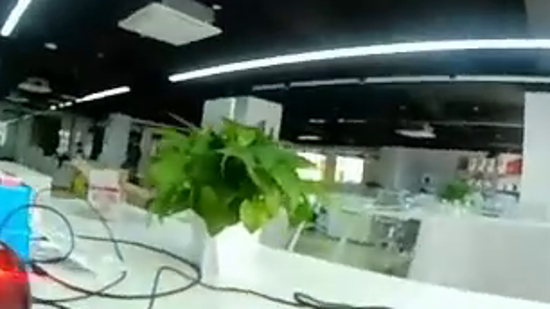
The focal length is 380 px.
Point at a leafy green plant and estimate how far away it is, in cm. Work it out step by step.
Position in the image: (230, 175)
Edge pixels: (151, 184), (298, 170)
Size in pixels = √((298 - 151)² + (184 - 170)²) = 148 px
Physical size ≈ 27.1 cm
Distance = focal length · physical size / size in pixels = 380 · 27.1 / 148 = 69.6 cm
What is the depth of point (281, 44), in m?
4.352
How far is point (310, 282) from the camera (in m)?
0.758
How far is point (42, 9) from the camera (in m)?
3.394
